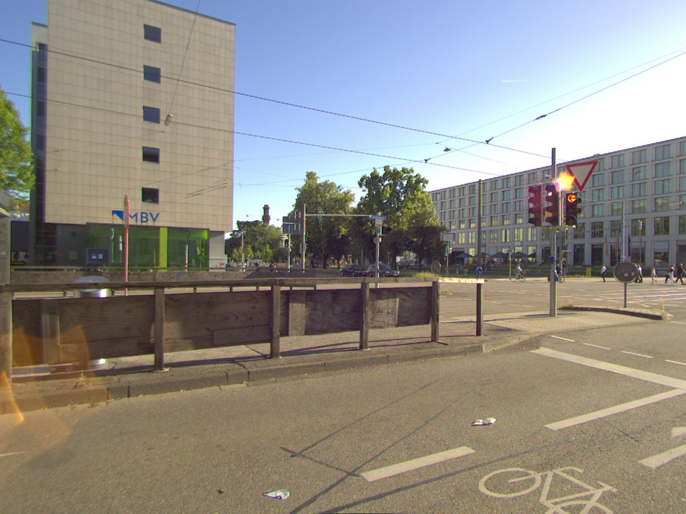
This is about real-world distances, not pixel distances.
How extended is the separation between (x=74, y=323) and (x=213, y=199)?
35722mm

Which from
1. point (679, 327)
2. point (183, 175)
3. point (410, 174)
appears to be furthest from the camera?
point (410, 174)

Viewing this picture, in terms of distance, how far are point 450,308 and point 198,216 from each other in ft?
100

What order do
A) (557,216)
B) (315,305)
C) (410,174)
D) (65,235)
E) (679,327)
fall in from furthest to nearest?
1. (410,174)
2. (65,235)
3. (557,216)
4. (679,327)
5. (315,305)

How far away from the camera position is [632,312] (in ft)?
37.5

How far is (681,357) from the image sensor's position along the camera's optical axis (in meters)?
6.59

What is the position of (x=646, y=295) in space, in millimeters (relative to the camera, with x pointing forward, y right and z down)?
(18482, 13750, 1669)

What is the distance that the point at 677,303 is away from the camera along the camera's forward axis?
1427 centimetres

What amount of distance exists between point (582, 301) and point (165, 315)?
14.9 m

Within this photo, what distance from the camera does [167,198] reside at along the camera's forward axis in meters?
37.2

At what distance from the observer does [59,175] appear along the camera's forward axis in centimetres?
3363

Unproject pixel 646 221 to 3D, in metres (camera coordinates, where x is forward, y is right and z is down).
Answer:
(73.97, 54.93, -6.25)

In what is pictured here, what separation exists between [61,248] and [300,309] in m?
35.2

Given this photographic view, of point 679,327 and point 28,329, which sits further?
point 679,327

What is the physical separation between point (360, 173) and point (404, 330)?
61.2m

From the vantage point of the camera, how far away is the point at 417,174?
68.3 meters

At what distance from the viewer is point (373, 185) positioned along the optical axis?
220ft

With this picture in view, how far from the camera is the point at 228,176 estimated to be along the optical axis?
39550 millimetres

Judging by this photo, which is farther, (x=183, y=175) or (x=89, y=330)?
(x=183, y=175)

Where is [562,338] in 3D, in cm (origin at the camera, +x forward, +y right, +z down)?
(798, 425, 151)

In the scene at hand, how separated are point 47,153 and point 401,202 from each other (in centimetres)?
4360

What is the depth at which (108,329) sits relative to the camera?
4.93 m

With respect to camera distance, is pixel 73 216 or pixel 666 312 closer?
pixel 666 312
